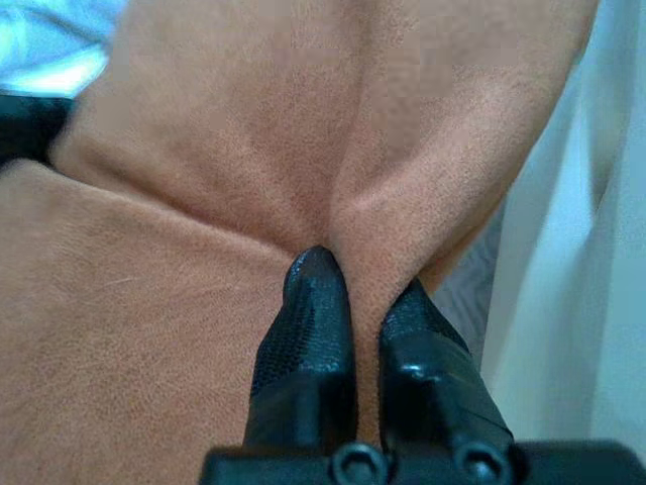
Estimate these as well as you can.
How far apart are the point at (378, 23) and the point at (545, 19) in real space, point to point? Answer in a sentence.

Going straight from the point at (378, 23) to the point at (545, 19) covers 1.3 inches.

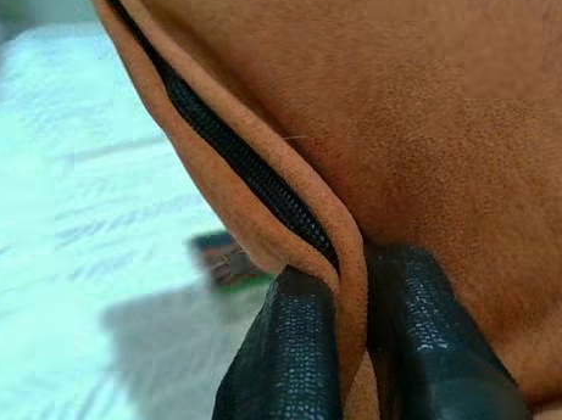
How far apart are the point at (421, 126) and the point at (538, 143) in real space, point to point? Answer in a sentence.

Going straight from the point at (421, 126) to the point at (538, 143) covers 0.9 inches.

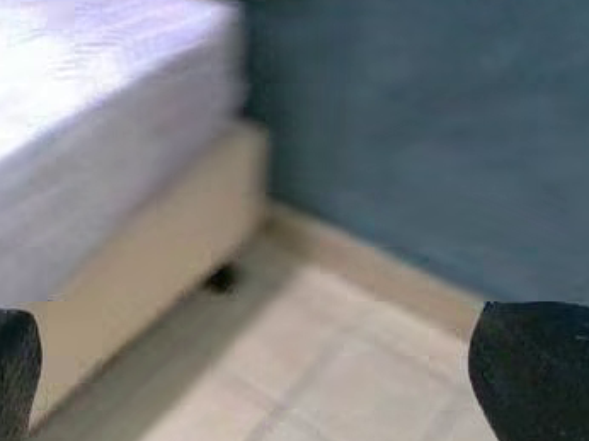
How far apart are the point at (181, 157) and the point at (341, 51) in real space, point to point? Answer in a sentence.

Going straight from the point at (181, 157) to the point at (341, 51) covers 10.1 inches.

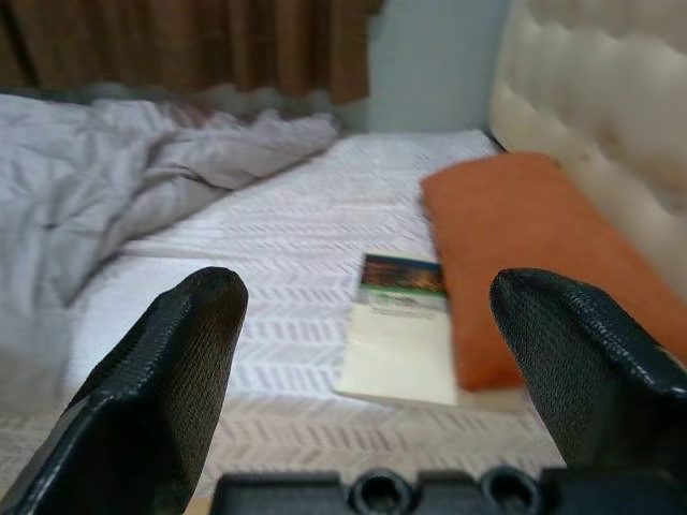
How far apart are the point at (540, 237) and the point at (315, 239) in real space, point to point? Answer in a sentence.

Going straight from the point at (540, 237) to the point at (315, 239) covers 14.5 inches.

